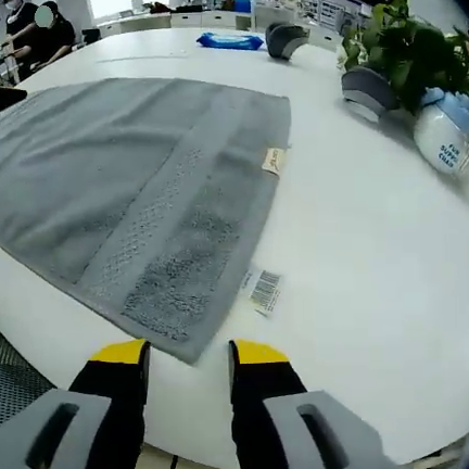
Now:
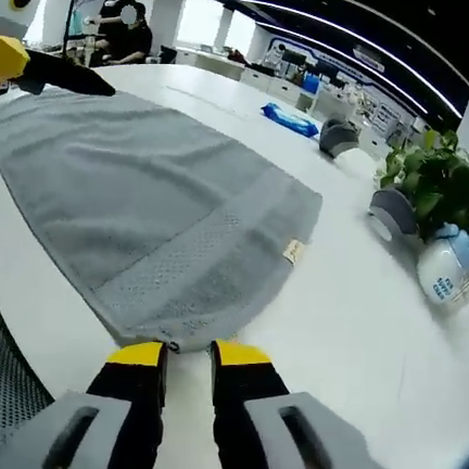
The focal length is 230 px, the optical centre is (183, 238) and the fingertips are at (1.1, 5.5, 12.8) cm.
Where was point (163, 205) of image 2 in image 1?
[119, 169]
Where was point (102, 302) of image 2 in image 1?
[88, 292]
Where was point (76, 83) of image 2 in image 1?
out of view
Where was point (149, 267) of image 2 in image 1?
[122, 236]
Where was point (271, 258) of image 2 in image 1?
[251, 177]
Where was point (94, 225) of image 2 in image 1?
[60, 220]
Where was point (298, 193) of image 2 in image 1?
[260, 104]
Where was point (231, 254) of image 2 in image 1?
[204, 187]
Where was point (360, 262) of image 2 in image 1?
[353, 149]
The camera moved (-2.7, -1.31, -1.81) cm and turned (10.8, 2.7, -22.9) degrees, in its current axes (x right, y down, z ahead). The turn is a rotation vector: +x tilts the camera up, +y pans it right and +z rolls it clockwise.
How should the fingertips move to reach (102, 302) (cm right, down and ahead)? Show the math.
In image 1: (88, 292)
Lens distortion: small
Corrected for the turn = (88, 292) rotated by (-10.8, -2.7, 22.9) degrees = (47, 293)
Shift in x = 47 - 102 = -55 px
Pixels from centre = 47 - 183 = -136 px
Depth = (focal length * move right - pixels from centre * move ahead) / shift = (230 * (-2.7) - (-136) * (-1.81)) / (-55) = (-621 - 246.16) / (-55) = -867.16 / (-55) = 15.8 cm
Right of the camera ~ -6.0 cm
Down from the camera ~ 4.7 cm
Offset = (right, down, depth) - fingertips = (-6.0, 4.7, 15.8) - (1.1, 5.5, 12.8) = (-7.1, -0.8, 3.0) cm
Between the fingers? no
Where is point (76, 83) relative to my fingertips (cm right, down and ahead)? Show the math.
In image 1: out of view, so can't triangulate
Depth by eye ~ 14.1 cm
Right of the camera ~ -8.8 cm
Down from the camera ~ -12.8 cm
Offset = (right, down, depth) - fingertips = (-8.8, -12.8, 14.1) - (1.1, 5.5, 12.8) = (-9.9, -18.3, 1.3) cm
Between the fingers? no
